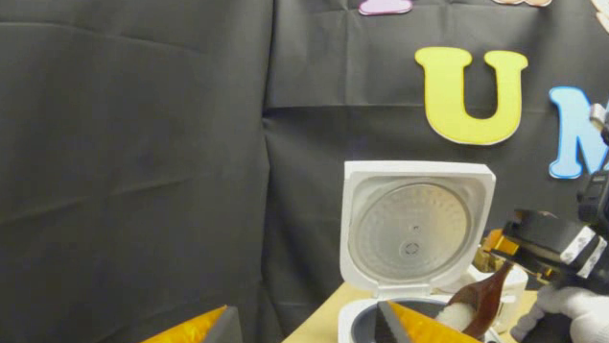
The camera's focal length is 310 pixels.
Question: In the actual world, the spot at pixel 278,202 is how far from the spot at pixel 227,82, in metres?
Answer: approximately 0.515 m

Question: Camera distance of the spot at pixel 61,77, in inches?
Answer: approximately 19.3 in

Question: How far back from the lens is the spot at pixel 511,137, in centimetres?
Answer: approximately 80.2 cm

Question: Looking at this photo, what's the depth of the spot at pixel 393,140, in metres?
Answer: approximately 0.959 m

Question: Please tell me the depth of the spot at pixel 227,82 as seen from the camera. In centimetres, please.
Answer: approximately 93.9 cm

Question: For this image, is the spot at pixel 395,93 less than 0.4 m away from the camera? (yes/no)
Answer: no

